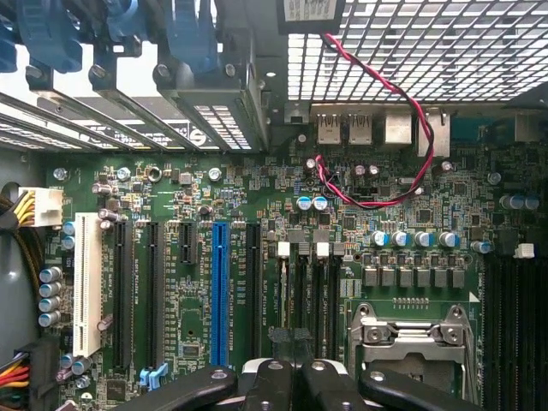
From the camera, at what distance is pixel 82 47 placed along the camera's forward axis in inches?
3.93

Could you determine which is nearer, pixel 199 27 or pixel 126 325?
pixel 199 27

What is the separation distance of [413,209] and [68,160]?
22.1 centimetres

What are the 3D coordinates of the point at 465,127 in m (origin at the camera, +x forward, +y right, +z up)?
(0.196, 0.113, 0.048)

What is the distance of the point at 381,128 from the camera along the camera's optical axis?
19.1cm

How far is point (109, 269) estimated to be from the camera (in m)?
0.21

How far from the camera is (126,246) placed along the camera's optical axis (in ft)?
0.68

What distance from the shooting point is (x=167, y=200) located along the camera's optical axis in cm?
21.3

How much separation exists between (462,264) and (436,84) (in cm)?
11.4

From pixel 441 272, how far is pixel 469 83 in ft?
0.35

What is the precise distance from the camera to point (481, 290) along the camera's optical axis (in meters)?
0.20

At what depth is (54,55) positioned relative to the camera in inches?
3.72

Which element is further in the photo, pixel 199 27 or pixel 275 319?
pixel 275 319

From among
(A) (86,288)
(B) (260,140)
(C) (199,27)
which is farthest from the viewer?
(A) (86,288)

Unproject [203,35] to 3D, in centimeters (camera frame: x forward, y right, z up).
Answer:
(8.9, -1.9, 4.6)

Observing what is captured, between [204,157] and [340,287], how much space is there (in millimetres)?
117

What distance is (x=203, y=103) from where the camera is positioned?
4.43 inches

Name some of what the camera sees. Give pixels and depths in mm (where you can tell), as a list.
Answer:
- green motherboard [197, 214]: 212 mm
- silver processor socket [415, 334]: 199 mm
- perforated metal case wall [411, 51]: 117 mm
- twisted red-and-black wire [419, 109]
